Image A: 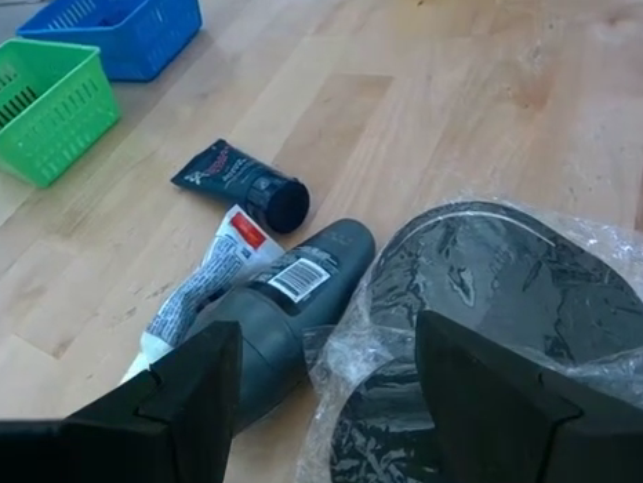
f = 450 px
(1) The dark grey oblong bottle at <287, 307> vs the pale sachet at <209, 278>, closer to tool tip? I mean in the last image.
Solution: The answer is the dark grey oblong bottle.
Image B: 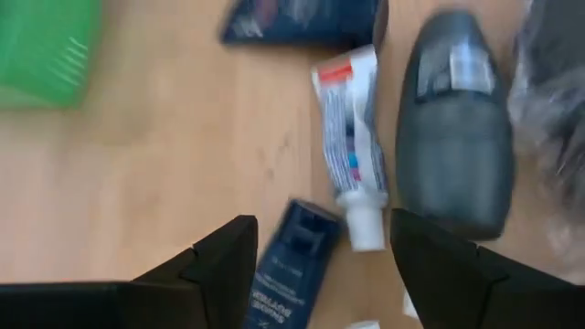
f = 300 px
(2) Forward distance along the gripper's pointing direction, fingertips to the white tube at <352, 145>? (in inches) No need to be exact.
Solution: 1 inch or so.
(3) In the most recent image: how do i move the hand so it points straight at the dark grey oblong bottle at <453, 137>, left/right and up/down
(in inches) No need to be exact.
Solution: Roughly 2 inches right and 1 inch up.
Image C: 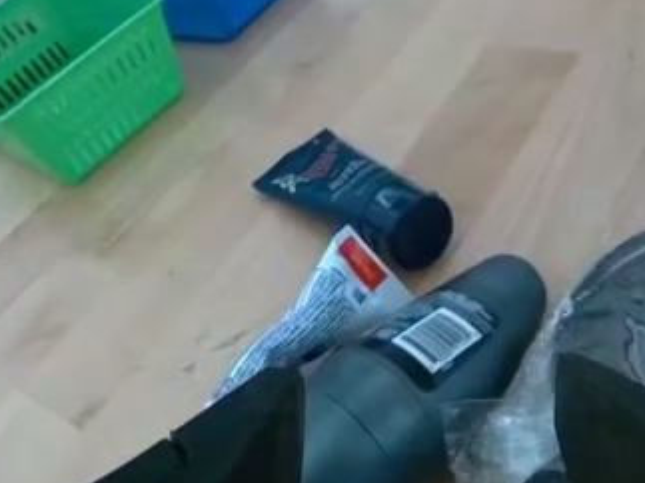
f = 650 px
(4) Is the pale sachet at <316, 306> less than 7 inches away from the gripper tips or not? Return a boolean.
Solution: true
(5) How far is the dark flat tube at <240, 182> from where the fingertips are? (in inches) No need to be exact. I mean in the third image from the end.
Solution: It measures 6 inches.
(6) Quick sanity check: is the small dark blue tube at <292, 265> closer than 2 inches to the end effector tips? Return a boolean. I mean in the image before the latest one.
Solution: true
